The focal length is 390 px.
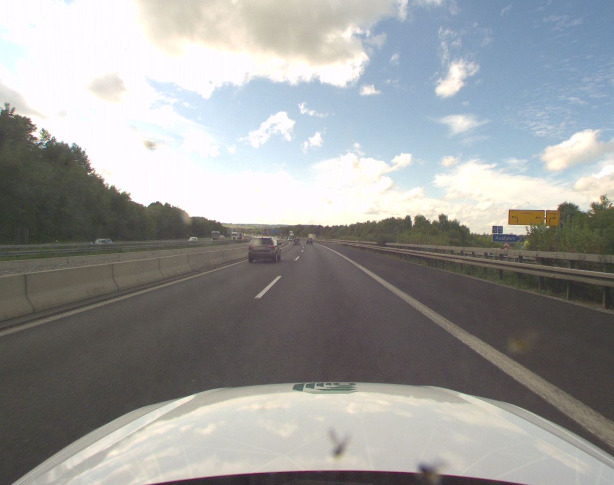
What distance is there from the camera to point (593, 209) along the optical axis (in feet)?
237

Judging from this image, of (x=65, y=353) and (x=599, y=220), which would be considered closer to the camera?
(x=65, y=353)

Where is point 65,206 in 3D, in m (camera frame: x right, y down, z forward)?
(-38.01, -5.68, 62.35)

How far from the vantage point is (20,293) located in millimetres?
8409

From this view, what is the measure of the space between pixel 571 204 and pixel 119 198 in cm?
9172

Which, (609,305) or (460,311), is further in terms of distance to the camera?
(609,305)

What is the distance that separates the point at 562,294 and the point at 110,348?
11.5 meters

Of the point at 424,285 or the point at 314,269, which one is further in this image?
the point at 314,269

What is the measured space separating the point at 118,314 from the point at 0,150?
6351cm

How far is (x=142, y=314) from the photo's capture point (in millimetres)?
8076

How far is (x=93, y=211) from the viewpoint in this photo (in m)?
71.6

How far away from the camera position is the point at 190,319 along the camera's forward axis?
24.9 ft

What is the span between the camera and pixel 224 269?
1993cm

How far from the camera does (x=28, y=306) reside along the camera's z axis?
331 inches

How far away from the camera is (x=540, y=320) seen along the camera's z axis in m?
6.96

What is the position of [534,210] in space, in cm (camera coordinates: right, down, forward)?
(3739, -523, 6199)

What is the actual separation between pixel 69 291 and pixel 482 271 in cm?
1488

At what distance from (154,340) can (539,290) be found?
35.4 feet

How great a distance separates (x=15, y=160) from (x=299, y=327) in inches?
2326

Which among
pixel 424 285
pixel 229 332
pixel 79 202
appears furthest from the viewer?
pixel 79 202

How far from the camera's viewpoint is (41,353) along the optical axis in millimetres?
5489

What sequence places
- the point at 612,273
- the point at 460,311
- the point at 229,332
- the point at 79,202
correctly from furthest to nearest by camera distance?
the point at 79,202
the point at 612,273
the point at 460,311
the point at 229,332

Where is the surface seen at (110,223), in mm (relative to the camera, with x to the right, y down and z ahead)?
(-38833, -3797, 77950)
